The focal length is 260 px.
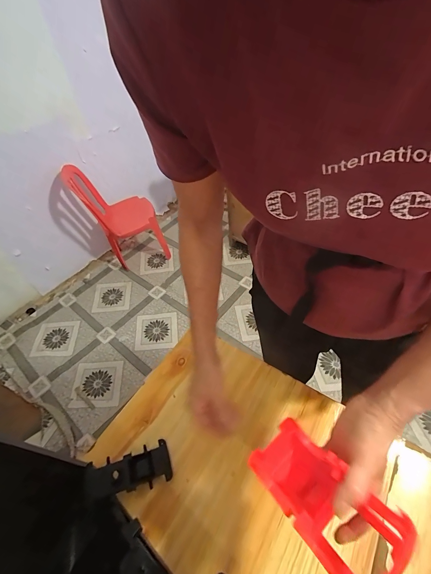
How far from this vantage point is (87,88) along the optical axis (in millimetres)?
1370

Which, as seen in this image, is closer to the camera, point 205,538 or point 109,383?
point 205,538

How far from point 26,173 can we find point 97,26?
0.858 m

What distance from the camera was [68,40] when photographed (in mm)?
1258

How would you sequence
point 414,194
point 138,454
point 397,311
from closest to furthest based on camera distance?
point 414,194
point 397,311
point 138,454

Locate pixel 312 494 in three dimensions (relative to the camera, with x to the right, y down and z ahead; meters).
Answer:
(0.118, 0.253, 0.319)

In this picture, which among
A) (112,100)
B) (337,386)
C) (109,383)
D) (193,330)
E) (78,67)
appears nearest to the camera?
(193,330)

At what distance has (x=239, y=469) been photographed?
50.0cm

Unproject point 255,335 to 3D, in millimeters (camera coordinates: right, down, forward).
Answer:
(199, 239, 1293)

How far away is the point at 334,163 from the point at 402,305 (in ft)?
0.716

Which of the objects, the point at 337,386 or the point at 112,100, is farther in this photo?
the point at 112,100

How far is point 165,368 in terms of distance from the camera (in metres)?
0.652

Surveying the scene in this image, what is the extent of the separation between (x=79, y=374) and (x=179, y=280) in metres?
0.708

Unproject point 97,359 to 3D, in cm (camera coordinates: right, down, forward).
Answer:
(-58.2, 35.6, 128.8)

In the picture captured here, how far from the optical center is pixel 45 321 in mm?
1439

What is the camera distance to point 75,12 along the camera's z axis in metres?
1.259

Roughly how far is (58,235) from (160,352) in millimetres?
958

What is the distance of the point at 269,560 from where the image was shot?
1.389ft

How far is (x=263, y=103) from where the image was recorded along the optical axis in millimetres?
164

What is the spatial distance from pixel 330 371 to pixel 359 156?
1132mm

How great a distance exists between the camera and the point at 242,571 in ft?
1.362

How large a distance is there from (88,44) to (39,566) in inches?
76.65

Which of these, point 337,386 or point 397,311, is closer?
point 397,311
